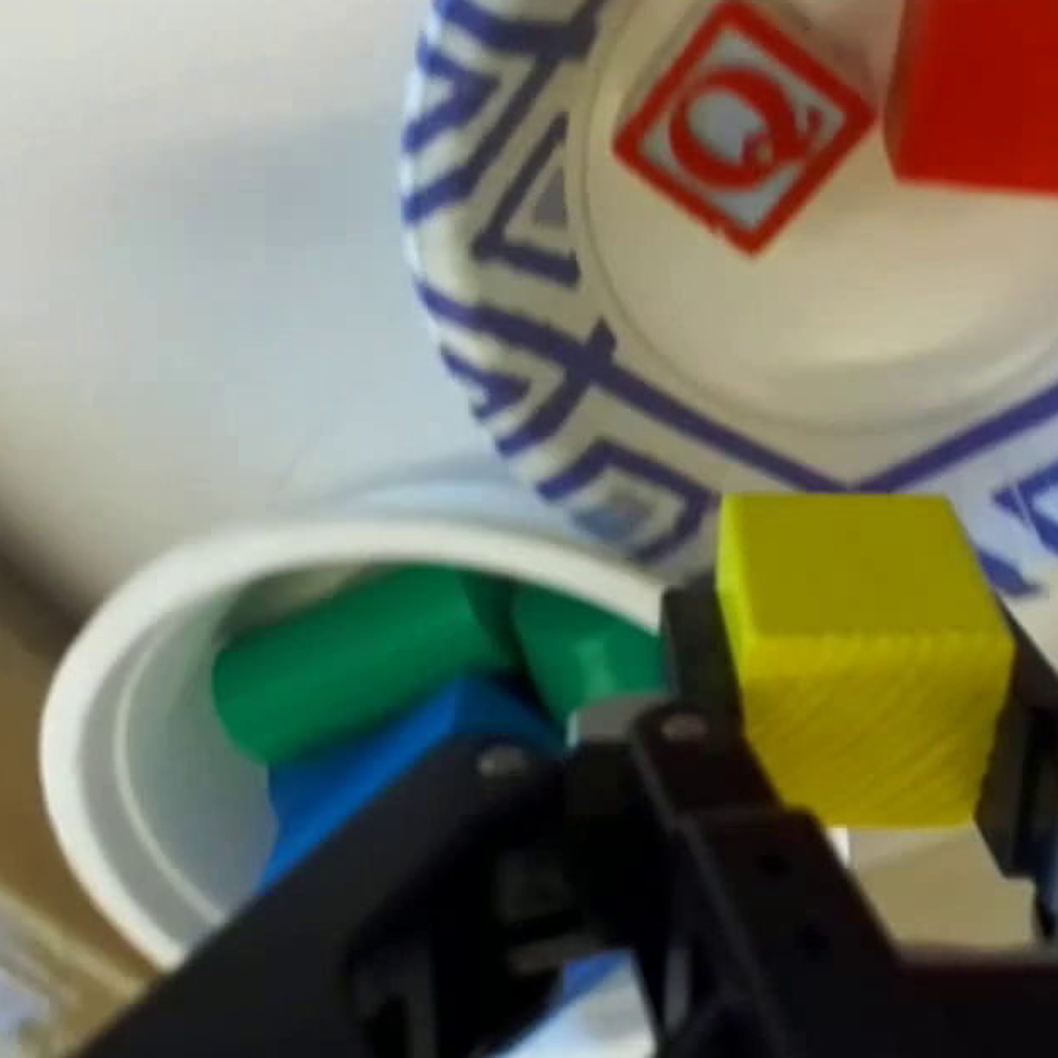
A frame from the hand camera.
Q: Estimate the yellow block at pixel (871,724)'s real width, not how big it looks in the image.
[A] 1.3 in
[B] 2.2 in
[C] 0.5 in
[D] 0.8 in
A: [A] 1.3 in
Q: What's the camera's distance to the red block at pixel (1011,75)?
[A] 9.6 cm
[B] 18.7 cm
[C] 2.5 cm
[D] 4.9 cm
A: [B] 18.7 cm
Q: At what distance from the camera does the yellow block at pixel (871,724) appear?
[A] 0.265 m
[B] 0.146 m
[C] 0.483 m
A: [B] 0.146 m
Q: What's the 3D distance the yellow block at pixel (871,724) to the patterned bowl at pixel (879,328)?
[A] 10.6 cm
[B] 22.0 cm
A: [A] 10.6 cm
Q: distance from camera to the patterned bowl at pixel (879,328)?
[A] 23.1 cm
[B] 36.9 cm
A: [A] 23.1 cm
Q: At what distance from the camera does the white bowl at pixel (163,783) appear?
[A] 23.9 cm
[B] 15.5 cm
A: [A] 23.9 cm
